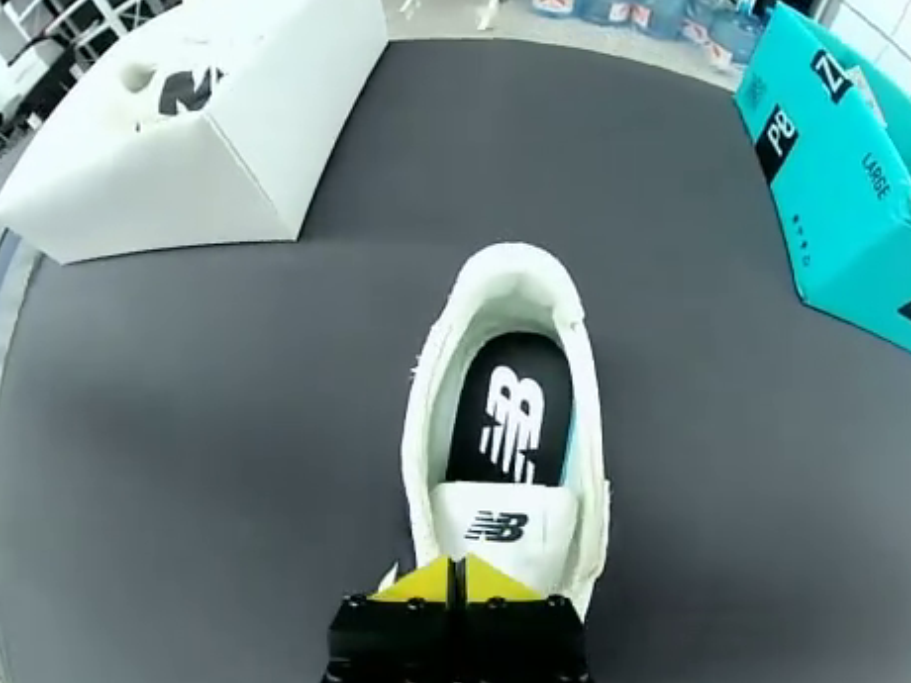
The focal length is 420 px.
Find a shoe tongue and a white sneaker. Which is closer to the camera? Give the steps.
Shoe tongue: at (519, 539), depth ≈ 13.5 cm
White sneaker: at (506, 311), depth ≈ 18.3 cm
Depths: 13.5 < 18.3
Closer to the camera: shoe tongue
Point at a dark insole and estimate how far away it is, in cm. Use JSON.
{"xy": [511, 436], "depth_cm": 20.2}
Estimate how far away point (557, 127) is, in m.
0.293
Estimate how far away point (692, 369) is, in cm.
24.6
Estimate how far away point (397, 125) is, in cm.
30.3
